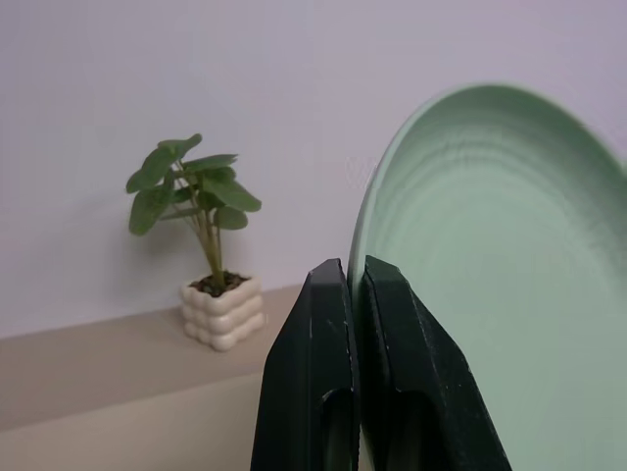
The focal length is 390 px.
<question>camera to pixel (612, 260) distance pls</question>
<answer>184 mm</answer>
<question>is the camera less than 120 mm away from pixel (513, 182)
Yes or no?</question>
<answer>no</answer>
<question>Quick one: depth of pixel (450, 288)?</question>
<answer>133 mm</answer>
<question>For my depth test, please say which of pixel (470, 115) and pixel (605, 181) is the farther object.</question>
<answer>pixel (605, 181)</answer>
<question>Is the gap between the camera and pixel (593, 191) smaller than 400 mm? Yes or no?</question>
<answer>yes</answer>
